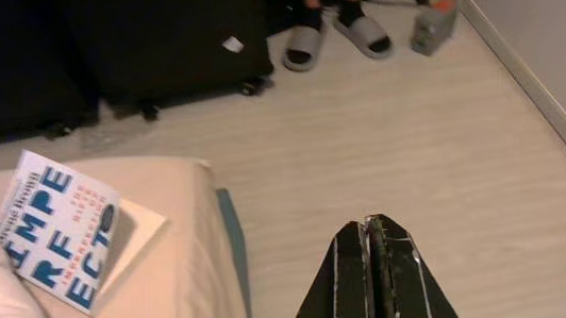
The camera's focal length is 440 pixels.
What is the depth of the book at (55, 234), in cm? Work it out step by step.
Real size ≈ 13.9 cm
Endpoints: (35, 284), (81, 174)
Apparent size = √((81 − 35)² + (284 − 174)²) = 119 px
Distance = focal length × real size / apparent size = 440 × 13.9 / 119 = 51.4 cm
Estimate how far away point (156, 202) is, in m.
0.607
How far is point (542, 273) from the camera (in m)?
0.952
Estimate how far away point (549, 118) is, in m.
1.222
